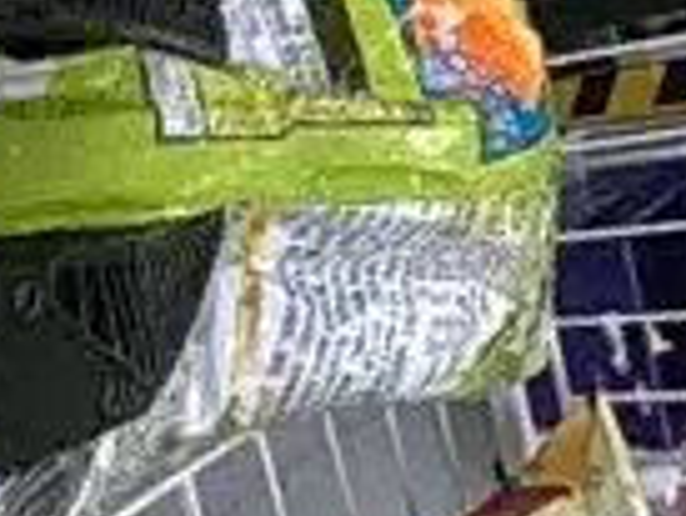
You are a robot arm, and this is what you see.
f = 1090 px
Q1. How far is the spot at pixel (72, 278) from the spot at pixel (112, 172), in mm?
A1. about 25 mm

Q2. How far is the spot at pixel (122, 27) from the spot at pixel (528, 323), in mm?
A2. about 152 mm

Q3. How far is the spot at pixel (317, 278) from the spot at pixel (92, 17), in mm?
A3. about 81 mm

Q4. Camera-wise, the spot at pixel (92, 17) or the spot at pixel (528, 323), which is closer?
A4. the spot at pixel (92, 17)

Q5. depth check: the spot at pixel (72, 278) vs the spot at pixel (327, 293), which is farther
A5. the spot at pixel (327, 293)

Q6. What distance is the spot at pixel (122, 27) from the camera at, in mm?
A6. about 176 mm

